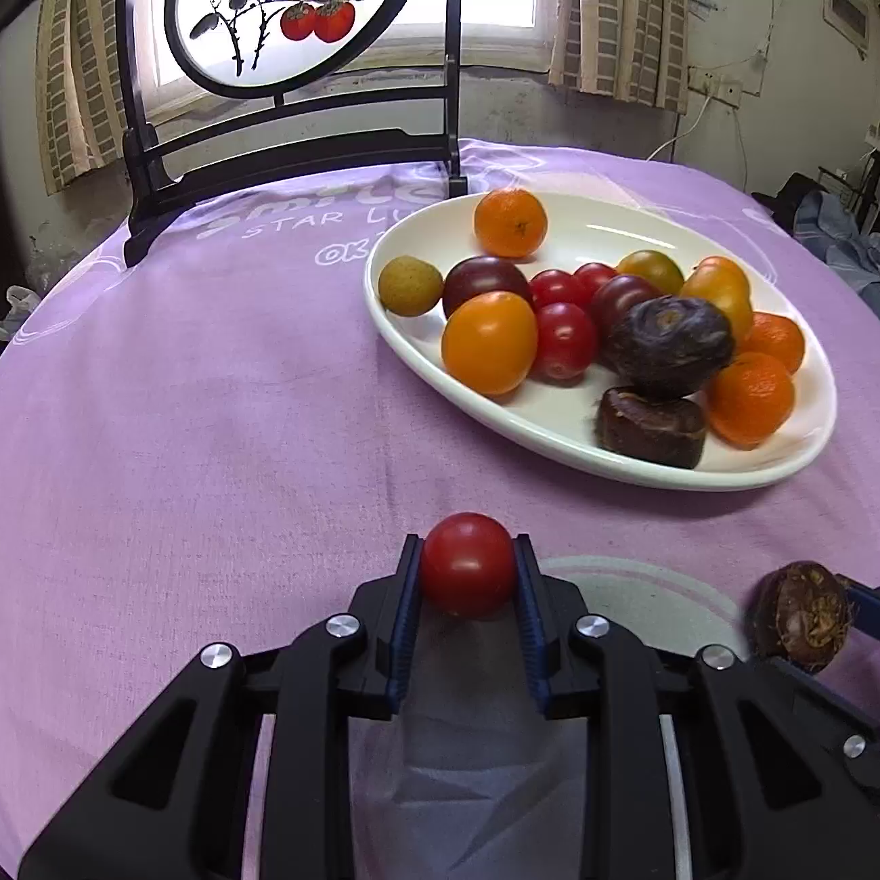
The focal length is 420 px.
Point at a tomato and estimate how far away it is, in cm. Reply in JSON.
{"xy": [467, 574], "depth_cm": 10.1}
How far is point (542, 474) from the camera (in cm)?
15.1
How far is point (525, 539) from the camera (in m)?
0.114
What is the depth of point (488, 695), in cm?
10.5
